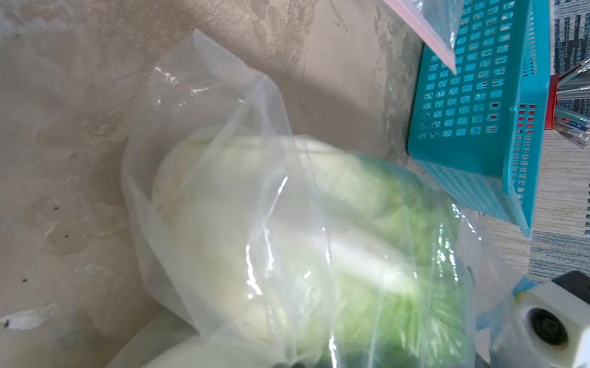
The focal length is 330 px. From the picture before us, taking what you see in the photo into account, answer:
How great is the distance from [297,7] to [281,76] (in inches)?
1.78

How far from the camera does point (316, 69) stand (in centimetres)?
23.4

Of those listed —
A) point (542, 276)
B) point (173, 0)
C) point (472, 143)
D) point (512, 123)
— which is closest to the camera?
point (173, 0)

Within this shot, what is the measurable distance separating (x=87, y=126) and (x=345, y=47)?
0.194 meters

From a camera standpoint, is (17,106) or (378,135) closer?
(17,106)

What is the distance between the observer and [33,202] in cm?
11.6

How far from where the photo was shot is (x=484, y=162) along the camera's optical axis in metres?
0.304

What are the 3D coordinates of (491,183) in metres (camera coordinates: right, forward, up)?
(0.189, 0.321, 0.000)

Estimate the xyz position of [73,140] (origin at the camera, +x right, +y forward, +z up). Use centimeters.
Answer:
(-8.3, 12.3, 1.5)

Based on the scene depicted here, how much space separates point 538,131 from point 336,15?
480 millimetres

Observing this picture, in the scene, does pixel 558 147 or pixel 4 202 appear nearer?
pixel 4 202

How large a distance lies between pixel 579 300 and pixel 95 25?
10.44 inches

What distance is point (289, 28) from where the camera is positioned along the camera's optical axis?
0.210 meters

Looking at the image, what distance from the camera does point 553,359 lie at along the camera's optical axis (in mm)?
188

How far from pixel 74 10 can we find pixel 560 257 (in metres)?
0.852

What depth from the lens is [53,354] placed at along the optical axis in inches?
4.84

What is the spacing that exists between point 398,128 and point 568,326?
8.57 inches

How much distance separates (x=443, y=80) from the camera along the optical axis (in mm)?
351

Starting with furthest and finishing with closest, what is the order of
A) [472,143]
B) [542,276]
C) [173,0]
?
1. [542,276]
2. [472,143]
3. [173,0]

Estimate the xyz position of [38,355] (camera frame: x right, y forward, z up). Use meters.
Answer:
(-0.094, 0.120, -0.059)

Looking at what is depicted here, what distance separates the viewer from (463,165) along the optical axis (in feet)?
1.048

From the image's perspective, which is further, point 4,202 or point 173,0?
point 173,0

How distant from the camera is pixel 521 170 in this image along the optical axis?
1.804 feet
